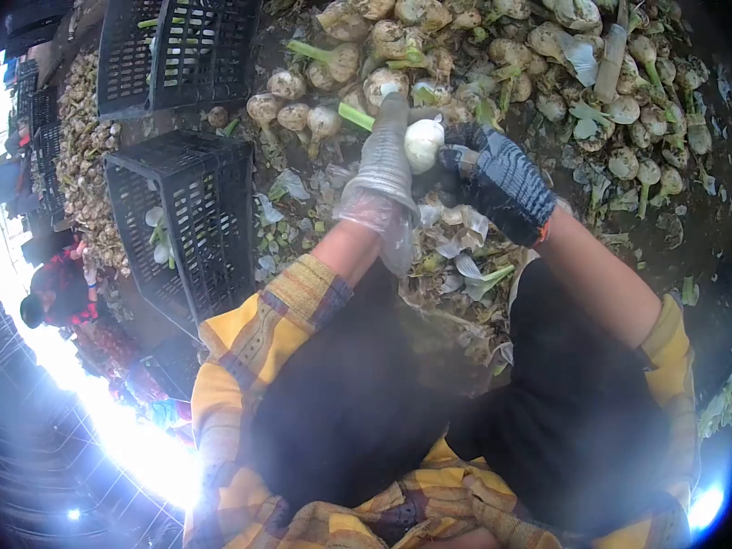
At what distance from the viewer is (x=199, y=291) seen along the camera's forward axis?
51.6 centimetres

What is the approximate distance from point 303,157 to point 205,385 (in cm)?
42.4

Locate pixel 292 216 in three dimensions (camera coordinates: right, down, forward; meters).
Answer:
(-0.155, -0.122, 0.576)

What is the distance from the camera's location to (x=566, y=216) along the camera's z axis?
0.604ft

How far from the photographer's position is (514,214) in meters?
0.197

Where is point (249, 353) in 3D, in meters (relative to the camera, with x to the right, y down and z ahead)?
(-0.100, 0.068, 0.222)

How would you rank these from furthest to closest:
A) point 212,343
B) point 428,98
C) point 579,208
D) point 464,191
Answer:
point 579,208, point 428,98, point 464,191, point 212,343

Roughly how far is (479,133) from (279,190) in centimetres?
43.1

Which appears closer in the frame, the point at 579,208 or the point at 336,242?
the point at 336,242

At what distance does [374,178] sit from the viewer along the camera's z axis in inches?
9.00

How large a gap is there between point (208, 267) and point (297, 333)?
40.3cm

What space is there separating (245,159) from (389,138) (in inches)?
16.14

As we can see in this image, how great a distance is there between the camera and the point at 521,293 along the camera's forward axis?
1.178 feet

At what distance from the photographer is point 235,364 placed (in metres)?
0.210

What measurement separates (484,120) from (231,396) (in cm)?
43.4

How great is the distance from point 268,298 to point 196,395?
11.5cm

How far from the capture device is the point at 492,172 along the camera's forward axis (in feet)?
0.623

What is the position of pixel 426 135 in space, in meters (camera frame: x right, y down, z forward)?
(0.053, -0.118, 0.217)

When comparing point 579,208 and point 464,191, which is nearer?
point 464,191

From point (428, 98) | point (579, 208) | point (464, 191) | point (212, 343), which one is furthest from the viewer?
point (579, 208)

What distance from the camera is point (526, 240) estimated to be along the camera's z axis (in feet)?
0.698

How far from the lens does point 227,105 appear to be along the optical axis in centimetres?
45.1
